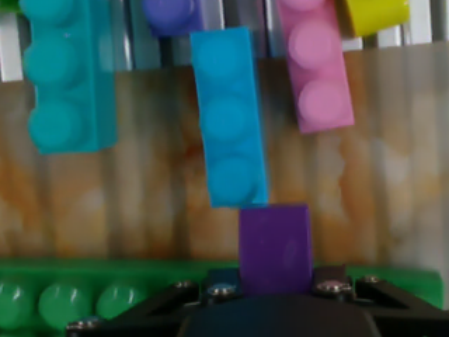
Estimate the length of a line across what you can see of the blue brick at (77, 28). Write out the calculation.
True size: about 4.4 cm
Edge pixels: (31, 31), (110, 26)
Size in the image = sqrt((110 - 31)^2 + (31 - 26)^2) = 79 px
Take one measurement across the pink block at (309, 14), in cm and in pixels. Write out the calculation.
True size: about 3.0 cm
Edge pixels: (280, 19), (334, 10)
Size in the image = sqrt((334 - 280)^2 + (19 - 10)^2) = 55 px
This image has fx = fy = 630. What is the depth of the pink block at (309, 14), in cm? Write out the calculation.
Distance from the camera = focal length * true size / size in the image = 630 * 3.0 / 55 = 34.4 cm
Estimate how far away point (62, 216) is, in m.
0.38
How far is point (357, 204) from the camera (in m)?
0.38
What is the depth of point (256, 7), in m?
0.37
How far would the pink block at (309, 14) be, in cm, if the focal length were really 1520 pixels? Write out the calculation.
Distance from the camera = focal length * true size / size in the image = 1520 * 3.0 / 55 = 82.9 cm
